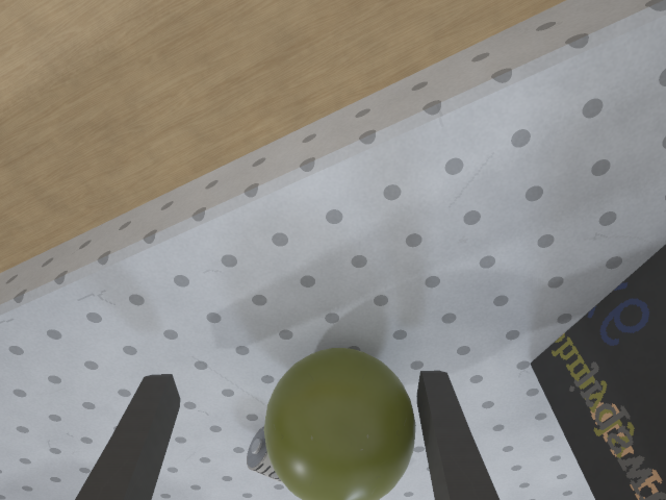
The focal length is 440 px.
please estimate depth for the spot at pixel (644, 73)
Answer: 8.7 cm from the camera.
Guess how far the ball at (339, 427) is from the lens.
Answer: 10.0 cm, roughly.
What's the depth of the spot at pixel (194, 444) in this frame?
Answer: 15.8 cm or so.
Give me the depth of the spot at pixel (250, 339).
Answer: It's roughly 12.8 cm from the lens.
Not the pixel distance, the real one: how far is the spot at pixel (644, 73) from the ball at (339, 427)?
Answer: It's about 9.6 cm.
Guess how far the spot at pixel (542, 347) is from the lens.
Answer: About 13.1 cm.
